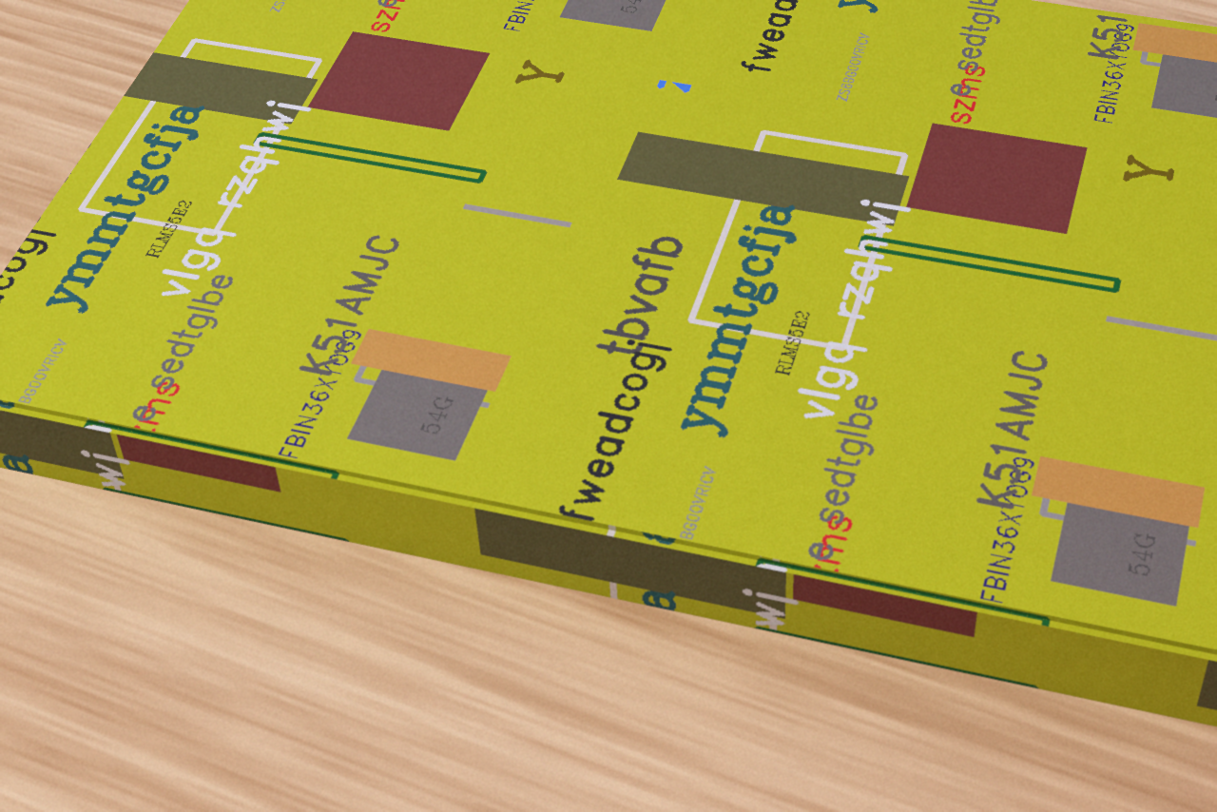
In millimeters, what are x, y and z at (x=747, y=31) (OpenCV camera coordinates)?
(22, -60, 362)

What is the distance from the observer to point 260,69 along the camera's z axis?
360 mm

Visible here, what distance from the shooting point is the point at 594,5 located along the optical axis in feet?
1.208

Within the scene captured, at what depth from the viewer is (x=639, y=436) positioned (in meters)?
0.303

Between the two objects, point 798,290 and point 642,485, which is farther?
point 798,290

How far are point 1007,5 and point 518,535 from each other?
130 mm

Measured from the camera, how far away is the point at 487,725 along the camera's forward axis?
29.0 centimetres

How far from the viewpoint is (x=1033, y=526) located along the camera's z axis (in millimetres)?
290

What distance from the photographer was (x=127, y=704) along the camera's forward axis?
0.965 feet

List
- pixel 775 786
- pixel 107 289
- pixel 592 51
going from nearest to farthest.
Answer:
pixel 775 786, pixel 107 289, pixel 592 51

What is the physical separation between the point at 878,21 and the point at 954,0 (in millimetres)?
14

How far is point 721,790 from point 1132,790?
0.167 ft

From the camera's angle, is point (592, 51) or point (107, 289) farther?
point (592, 51)

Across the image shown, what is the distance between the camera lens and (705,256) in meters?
0.327

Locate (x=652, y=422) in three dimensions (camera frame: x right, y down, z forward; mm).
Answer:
(6, 2, 305)

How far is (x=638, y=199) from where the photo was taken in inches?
13.22

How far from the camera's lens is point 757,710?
0.289 m

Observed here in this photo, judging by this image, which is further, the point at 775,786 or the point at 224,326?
the point at 224,326

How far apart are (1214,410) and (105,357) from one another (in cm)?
15.4

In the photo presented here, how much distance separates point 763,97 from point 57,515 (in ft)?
0.409

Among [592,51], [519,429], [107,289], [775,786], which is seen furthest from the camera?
[592,51]

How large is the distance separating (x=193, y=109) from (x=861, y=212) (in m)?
0.107

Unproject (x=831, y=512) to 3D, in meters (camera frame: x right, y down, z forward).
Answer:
(0.029, 0.014, 0.293)
